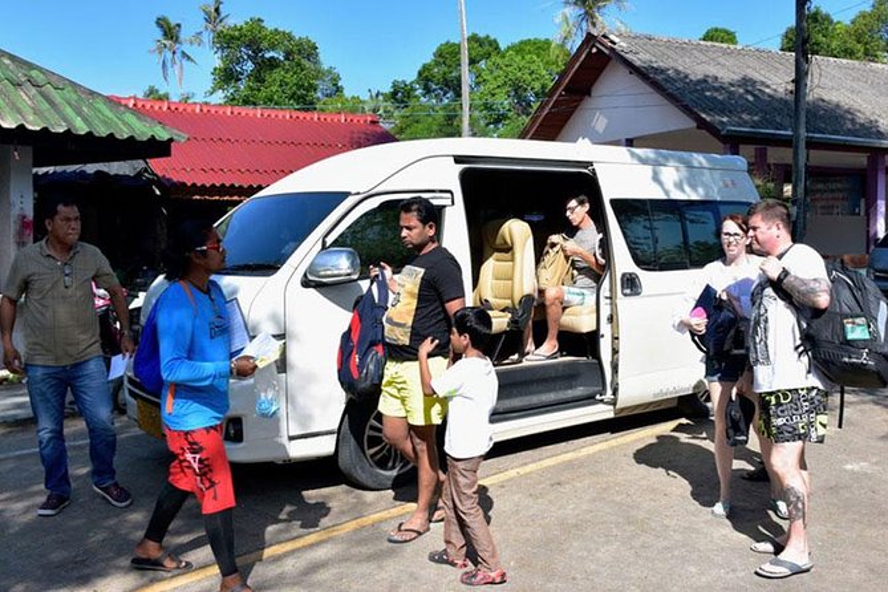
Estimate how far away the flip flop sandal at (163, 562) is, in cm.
414.5
